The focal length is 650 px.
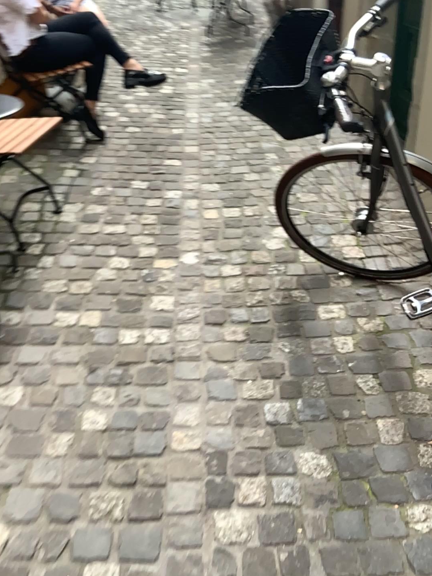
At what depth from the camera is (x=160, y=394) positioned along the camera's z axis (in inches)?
83.6

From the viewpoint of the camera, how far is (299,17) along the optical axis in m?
2.12

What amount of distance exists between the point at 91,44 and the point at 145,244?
61.7 inches

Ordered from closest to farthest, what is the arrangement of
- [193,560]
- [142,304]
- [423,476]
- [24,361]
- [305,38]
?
[193,560], [423,476], [305,38], [24,361], [142,304]

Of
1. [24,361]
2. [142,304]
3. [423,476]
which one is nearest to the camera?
[423,476]

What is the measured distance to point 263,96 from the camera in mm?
1962

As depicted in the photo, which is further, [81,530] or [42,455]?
[42,455]

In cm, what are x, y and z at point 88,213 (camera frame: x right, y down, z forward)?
(-63, -37, 318)

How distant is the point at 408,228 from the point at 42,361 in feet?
4.64

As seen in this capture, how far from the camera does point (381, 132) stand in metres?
2.00

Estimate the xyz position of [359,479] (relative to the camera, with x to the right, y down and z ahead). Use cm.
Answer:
(40, 53, 181)

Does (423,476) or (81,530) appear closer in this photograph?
(81,530)

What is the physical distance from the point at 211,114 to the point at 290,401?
112 inches

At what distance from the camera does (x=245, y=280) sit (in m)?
2.69

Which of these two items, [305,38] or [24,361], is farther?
[24,361]

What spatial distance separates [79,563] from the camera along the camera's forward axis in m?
1.60

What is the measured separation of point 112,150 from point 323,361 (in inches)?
87.2

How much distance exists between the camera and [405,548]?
162 cm

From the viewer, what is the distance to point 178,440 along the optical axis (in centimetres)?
196

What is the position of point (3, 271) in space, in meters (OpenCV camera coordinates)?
(-0.89, -0.07, 2.71)

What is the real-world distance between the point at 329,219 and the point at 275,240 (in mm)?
261

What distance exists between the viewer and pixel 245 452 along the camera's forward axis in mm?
1911

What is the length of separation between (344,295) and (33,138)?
1502 millimetres
